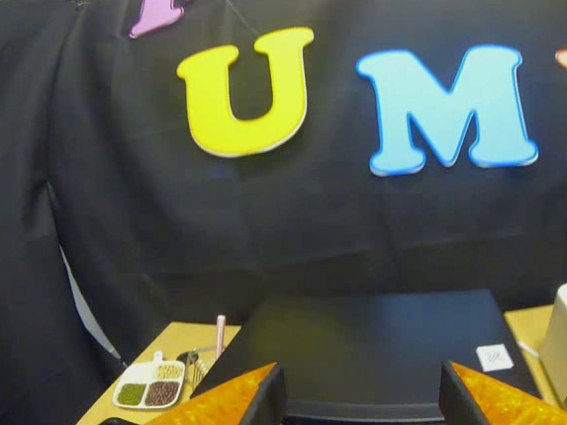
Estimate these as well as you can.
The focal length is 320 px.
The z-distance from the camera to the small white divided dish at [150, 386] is 443 millimeters.
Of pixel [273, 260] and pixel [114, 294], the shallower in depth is pixel [273, 260].
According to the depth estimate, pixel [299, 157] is 680 millimeters from the camera.
